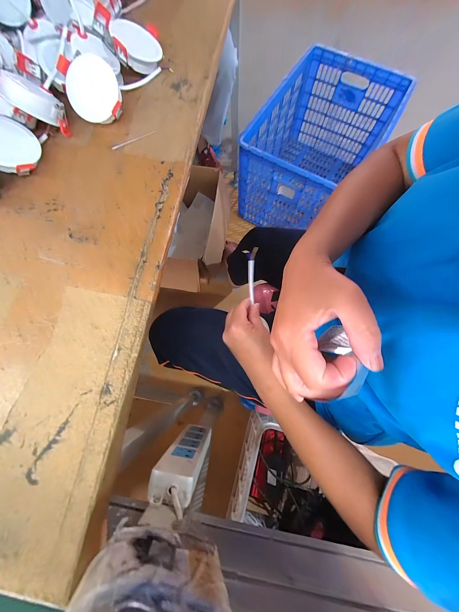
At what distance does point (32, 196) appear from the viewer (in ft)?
0.957

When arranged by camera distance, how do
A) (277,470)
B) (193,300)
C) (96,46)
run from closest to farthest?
(96,46)
(277,470)
(193,300)

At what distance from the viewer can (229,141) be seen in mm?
1290

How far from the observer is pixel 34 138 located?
0.295m

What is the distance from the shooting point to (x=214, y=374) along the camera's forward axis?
0.396 metres

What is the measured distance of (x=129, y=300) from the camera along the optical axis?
0.813 ft

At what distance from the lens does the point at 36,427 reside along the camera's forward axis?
21.7 centimetres

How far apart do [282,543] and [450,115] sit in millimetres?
520

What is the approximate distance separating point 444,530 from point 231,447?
82.6 centimetres

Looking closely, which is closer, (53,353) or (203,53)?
(53,353)

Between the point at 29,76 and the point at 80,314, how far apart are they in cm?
34.1

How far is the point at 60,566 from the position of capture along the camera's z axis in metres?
0.184

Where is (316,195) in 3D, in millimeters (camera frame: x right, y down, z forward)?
(330, -422, 821)

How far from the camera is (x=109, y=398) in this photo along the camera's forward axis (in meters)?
0.221

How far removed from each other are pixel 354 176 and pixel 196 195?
0.920m

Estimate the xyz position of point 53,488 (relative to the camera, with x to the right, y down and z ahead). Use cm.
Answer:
(-16.5, 17.2, 20.3)

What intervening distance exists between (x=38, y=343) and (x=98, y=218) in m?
0.166

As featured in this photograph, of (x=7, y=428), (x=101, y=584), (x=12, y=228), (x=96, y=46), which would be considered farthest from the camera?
(x=96, y=46)

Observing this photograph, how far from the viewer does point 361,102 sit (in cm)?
101.9

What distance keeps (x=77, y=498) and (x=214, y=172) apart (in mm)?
1049

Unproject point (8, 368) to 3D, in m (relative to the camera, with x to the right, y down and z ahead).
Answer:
(-0.238, 0.068, 0.233)

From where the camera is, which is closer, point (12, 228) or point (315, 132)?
point (12, 228)

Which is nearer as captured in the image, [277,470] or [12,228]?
[12,228]
